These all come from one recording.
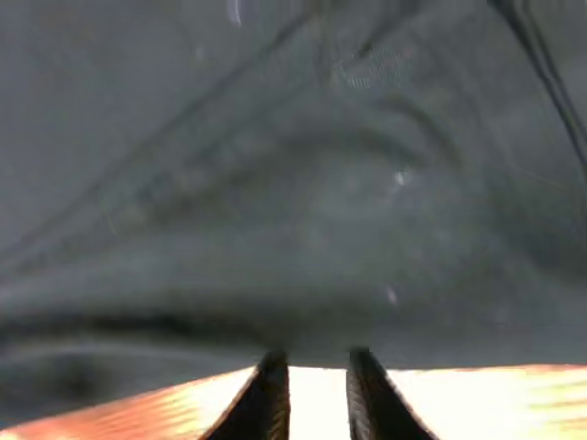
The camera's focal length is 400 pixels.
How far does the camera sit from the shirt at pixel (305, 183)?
15.9 cm
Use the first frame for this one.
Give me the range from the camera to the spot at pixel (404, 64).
12.9 cm
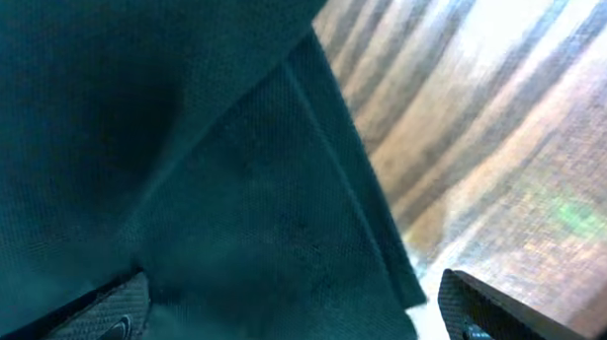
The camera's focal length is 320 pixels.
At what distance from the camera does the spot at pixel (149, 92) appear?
7.1 cm
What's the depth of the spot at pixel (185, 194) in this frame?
8.3 cm
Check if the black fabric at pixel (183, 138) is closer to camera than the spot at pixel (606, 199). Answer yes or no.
yes
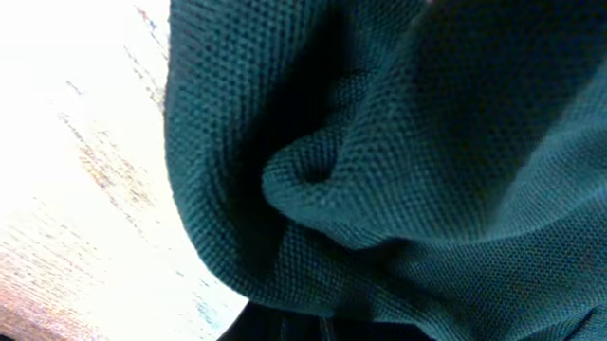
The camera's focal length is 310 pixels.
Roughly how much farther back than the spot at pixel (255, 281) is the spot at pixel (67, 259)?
3.4 cm
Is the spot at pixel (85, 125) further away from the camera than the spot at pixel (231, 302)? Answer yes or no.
no
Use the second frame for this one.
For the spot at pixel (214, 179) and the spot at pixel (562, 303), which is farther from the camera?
the spot at pixel (562, 303)
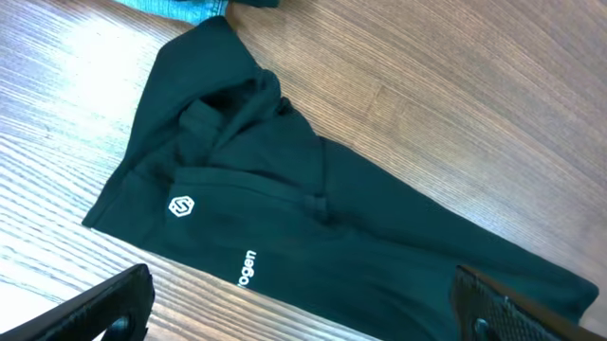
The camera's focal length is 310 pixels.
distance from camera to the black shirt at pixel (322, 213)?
32.3 cm
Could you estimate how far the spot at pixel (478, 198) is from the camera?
38.3 cm
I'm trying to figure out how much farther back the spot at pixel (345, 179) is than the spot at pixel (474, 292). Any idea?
25.2 cm
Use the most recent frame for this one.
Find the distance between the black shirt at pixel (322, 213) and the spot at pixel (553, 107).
35.5 cm
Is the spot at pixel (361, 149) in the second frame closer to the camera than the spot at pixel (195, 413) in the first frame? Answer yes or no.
yes
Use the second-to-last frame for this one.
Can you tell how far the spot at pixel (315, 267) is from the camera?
6.5 cm
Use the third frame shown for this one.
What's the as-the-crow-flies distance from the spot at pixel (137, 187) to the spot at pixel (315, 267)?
4.9 cm
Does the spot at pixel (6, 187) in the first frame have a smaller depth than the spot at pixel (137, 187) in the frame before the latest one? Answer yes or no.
no
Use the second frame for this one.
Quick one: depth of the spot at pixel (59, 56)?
6.6 cm
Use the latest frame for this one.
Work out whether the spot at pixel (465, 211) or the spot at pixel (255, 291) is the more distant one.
the spot at pixel (465, 211)
